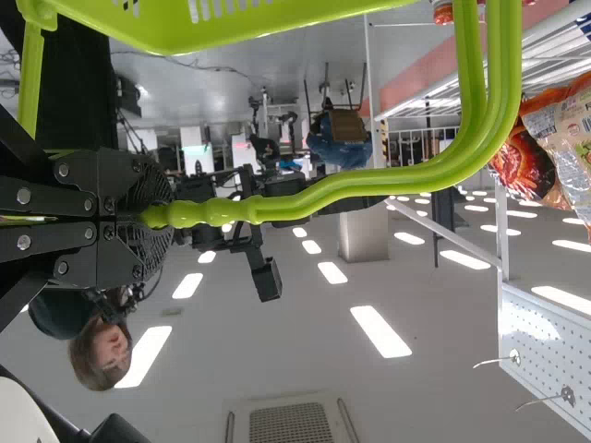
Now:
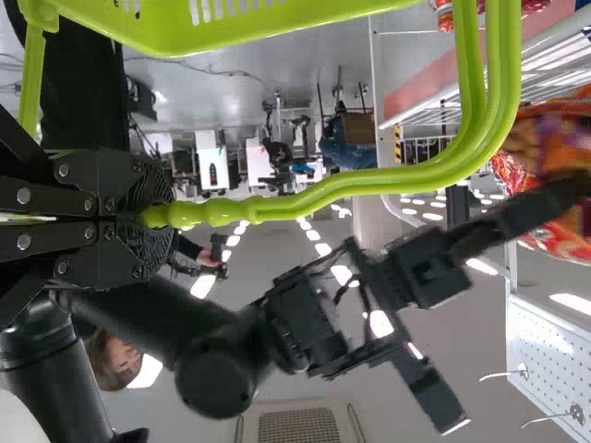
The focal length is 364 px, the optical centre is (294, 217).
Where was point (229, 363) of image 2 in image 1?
moved
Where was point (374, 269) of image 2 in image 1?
moved
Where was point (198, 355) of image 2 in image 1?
moved
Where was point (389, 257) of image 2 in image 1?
moved
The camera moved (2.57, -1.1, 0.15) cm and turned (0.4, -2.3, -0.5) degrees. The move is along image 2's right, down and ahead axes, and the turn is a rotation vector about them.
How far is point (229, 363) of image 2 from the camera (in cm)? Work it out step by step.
In image 1: it moved, so can't triangulate
Depth by eye ≈ 28.8 cm
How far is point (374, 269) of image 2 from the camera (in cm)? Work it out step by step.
In image 1: it moved, so can't triangulate
Depth by eye ≈ 28.8 cm
